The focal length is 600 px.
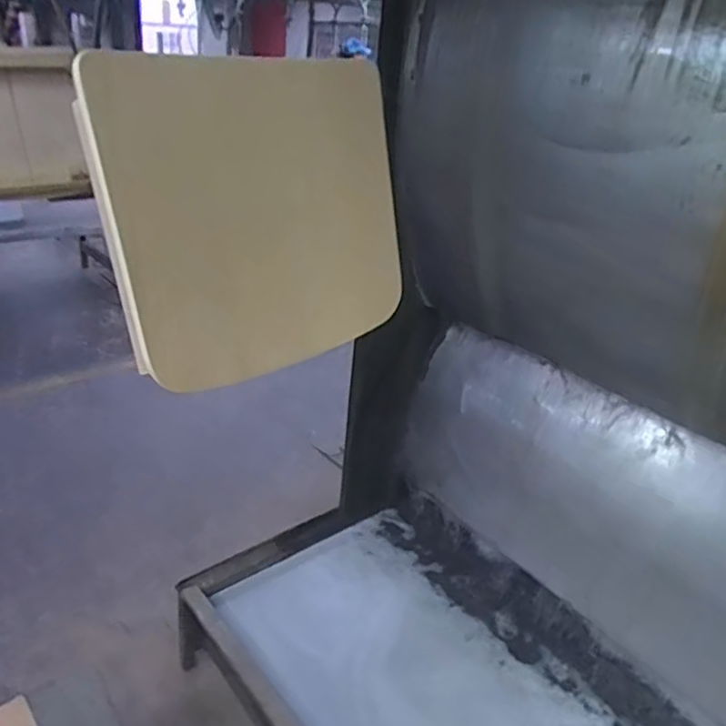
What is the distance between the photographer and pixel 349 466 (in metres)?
2.419

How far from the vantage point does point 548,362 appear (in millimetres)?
2055

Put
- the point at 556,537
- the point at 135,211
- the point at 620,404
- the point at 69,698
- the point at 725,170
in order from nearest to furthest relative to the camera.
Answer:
the point at 135,211, the point at 725,170, the point at 69,698, the point at 620,404, the point at 556,537

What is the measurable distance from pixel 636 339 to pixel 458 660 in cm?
114.4

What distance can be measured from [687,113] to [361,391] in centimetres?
137.9

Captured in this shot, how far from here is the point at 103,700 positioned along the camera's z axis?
4.595 ft

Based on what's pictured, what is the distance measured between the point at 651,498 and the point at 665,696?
60.0 centimetres

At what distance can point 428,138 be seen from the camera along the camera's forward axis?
186.5 centimetres

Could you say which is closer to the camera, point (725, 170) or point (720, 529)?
point (725, 170)

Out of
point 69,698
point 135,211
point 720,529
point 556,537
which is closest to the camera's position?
point 135,211

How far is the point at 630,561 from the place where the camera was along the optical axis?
1.925m

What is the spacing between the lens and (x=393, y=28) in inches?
70.69

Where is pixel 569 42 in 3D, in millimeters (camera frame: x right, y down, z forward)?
(477, -742, 1398)

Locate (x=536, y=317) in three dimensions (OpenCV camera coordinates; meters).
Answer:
(0.552, -0.143, 1.925)

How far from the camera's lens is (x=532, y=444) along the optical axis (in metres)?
2.116

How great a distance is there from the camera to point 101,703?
1389 millimetres

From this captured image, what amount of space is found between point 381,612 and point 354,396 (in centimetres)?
76.5

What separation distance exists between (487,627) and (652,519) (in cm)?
66.9

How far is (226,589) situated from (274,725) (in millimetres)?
569

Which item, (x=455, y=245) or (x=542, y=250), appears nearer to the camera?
(x=542, y=250)

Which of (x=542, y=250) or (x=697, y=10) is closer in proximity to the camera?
(x=697, y=10)

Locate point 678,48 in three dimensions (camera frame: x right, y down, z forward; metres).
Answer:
(0.634, -0.632, 1.216)

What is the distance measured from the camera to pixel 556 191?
1644 millimetres
